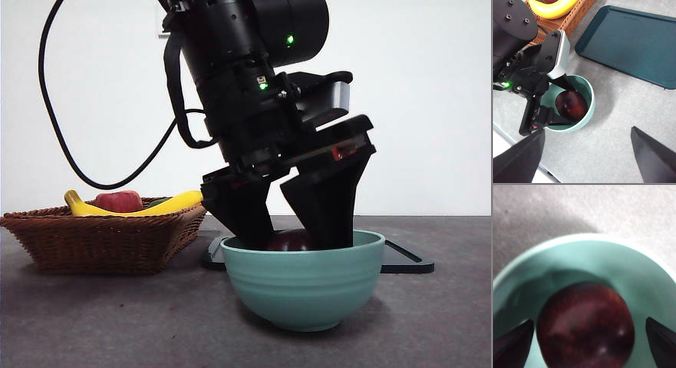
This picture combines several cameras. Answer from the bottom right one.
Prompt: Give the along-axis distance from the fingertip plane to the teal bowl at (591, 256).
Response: Roughly 1.7 centimeters.

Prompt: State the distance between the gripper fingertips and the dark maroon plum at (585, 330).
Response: 2.4 centimeters in a straight line.

